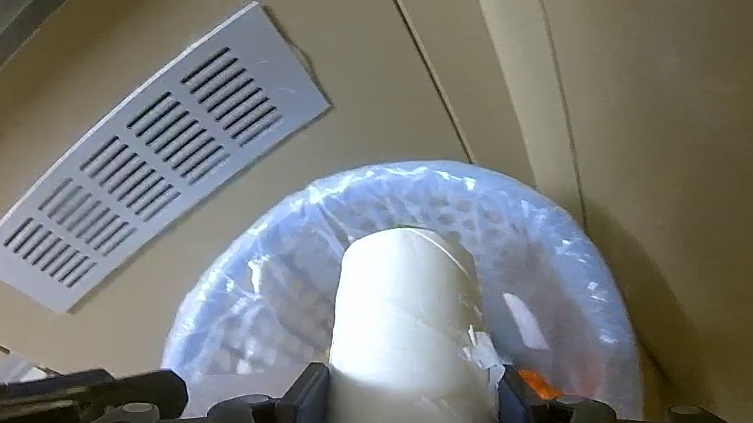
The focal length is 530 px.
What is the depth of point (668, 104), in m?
0.16
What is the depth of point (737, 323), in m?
0.20
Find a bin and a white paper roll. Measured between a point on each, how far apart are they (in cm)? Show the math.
Bin: pixel (563, 227), depth ≈ 22.5 cm
White paper roll: pixel (406, 347), depth ≈ 12.6 cm
Difference in the image plane ≈ 7.6 cm
Depth difference = 22.5 - 12.6 = 9.9 cm
Distance = √(difference in the image plane² + depth difference²) = √(7.6² + 9.9²) = 12.5 cm
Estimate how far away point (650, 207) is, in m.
0.23
